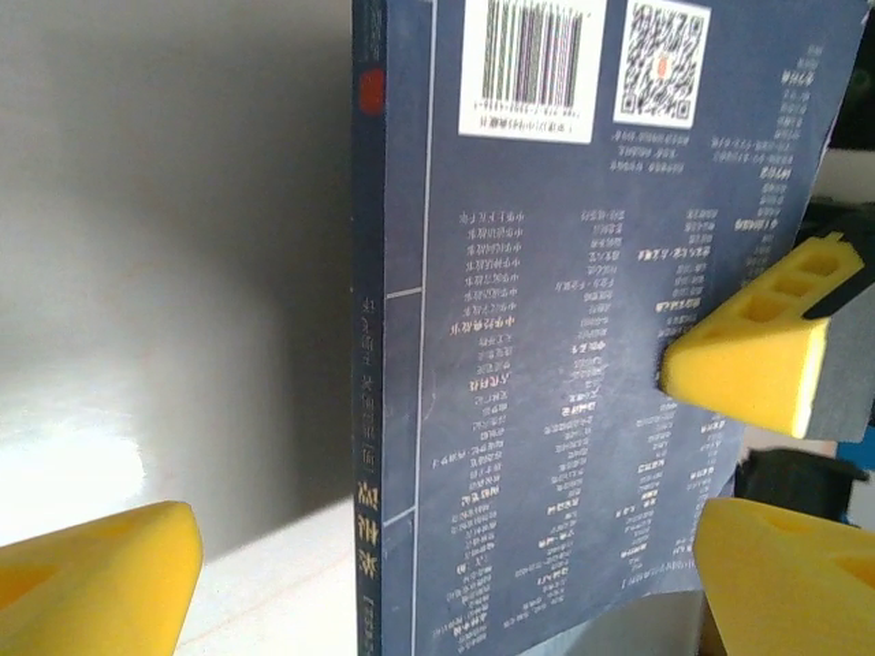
What's the left-right separation from the fingertips to the barcode at (x=531, y=58) (centimeters)?

right: 1.5cm

If the hand keeps moving straight where it points, how far until the fingertips are level with the barcode at (x=531, y=58) (centimeters)?

roughly 3.8cm

Teleop check: in the wrist view, should I jog up or down to line up with the barcode at (x=531, y=58), and how far (centimeters)?

up: 7.4cm

